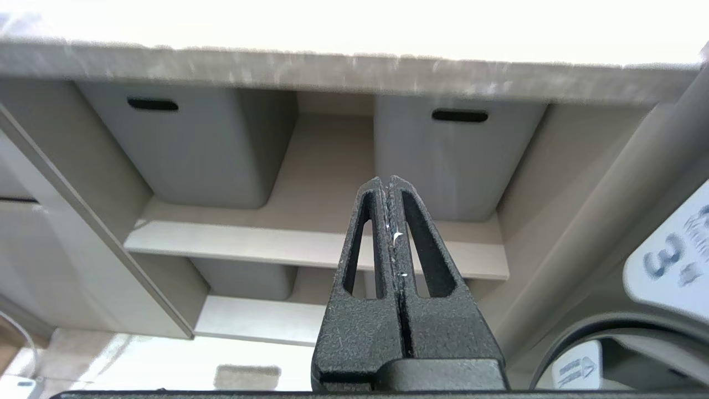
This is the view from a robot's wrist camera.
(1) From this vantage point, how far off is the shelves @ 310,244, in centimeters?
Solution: about 65.0 cm
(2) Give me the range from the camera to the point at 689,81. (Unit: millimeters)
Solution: about 285 mm
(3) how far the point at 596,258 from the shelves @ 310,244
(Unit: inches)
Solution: about 17.1 in
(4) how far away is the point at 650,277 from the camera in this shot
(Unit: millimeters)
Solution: about 291 mm
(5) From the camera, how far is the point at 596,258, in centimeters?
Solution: about 44.3 cm
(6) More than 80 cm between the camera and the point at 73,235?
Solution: nope
